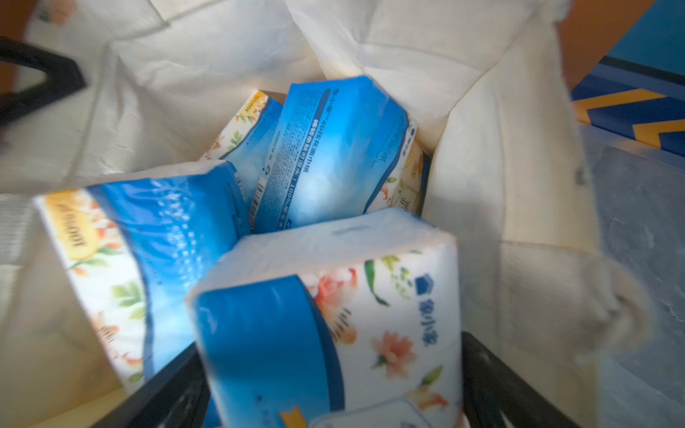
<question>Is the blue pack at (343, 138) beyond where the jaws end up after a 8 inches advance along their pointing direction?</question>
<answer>Nope.</answer>
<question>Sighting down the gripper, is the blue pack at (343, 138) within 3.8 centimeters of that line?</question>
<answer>Nope.</answer>
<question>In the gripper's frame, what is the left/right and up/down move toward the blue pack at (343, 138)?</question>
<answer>Right: 0.1 inches; up: 2.3 inches.</answer>
